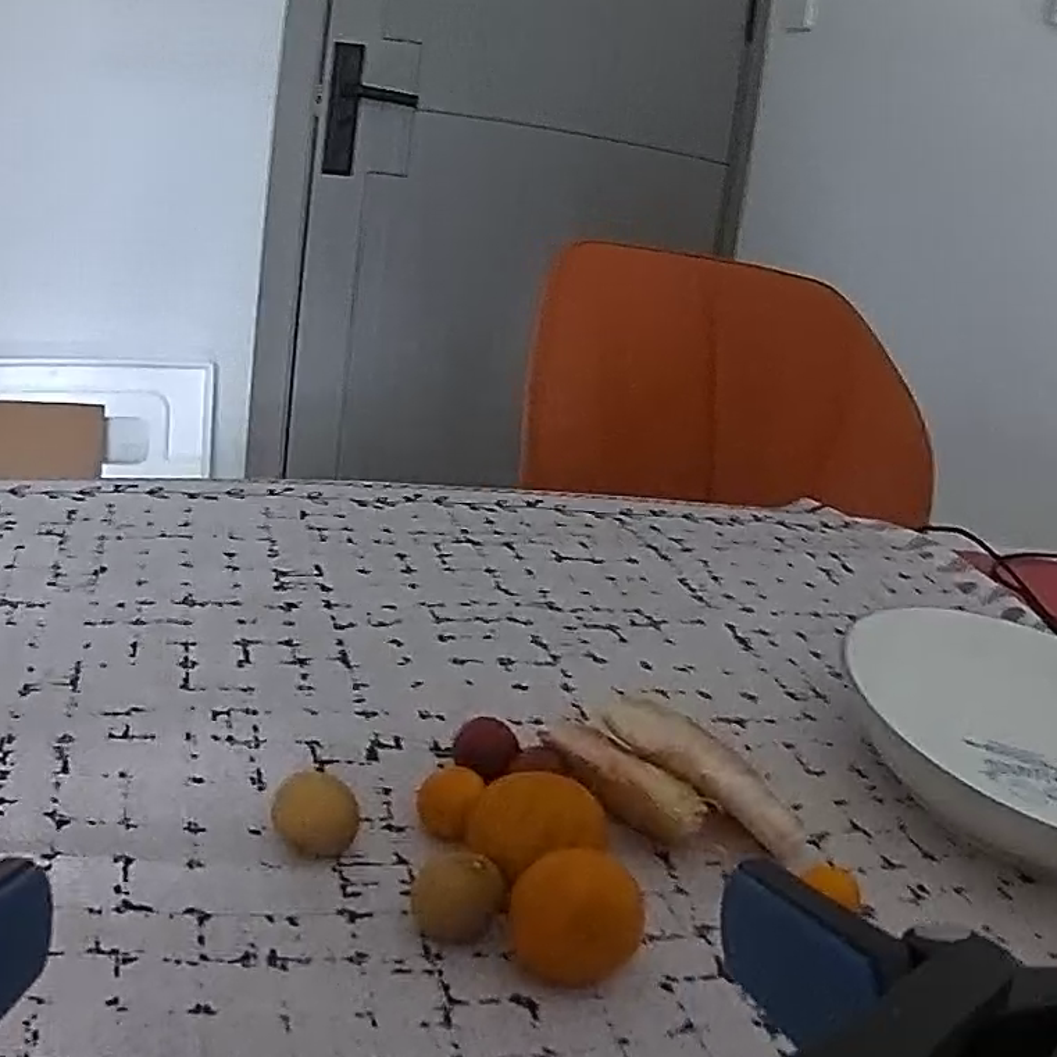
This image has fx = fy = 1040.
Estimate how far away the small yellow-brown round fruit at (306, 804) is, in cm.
32.8
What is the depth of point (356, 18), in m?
1.551
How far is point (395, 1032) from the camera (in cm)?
25.8
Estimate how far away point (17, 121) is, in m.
1.532
